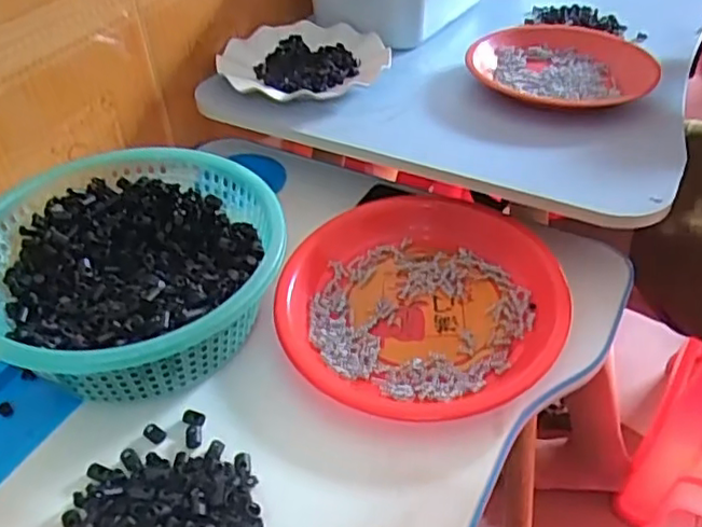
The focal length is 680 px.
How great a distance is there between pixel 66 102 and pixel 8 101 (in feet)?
0.196

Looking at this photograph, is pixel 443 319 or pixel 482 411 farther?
pixel 443 319

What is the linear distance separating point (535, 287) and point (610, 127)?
0.696ft

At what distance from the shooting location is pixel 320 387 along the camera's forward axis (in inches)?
19.63

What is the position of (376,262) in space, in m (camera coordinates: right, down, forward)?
(0.023, -0.001, 0.605)

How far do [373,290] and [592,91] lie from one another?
0.348m

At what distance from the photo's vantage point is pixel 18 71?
0.594 meters

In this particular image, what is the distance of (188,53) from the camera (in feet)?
2.510

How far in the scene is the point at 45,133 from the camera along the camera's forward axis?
0.627 m

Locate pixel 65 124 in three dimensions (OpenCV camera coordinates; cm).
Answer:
(-26.8, -13.1, 64.1)

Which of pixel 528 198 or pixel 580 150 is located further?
pixel 580 150

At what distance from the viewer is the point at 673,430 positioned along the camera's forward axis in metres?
0.991

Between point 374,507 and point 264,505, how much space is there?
2.83 inches

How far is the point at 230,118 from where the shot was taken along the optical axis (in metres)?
0.729

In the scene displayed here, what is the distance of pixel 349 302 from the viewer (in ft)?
1.881

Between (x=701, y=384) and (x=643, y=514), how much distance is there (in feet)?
0.883

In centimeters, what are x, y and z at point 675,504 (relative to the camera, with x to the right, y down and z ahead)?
(49.3, 36.7, 102.3)

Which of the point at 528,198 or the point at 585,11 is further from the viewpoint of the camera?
the point at 585,11

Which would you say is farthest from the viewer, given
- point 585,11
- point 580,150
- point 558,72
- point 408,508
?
point 585,11

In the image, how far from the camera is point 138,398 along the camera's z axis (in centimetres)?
50.1

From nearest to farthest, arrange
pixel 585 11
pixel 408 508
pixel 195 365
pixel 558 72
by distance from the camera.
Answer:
pixel 408 508, pixel 195 365, pixel 558 72, pixel 585 11

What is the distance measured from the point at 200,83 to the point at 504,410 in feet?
1.672

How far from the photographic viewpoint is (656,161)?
0.677m
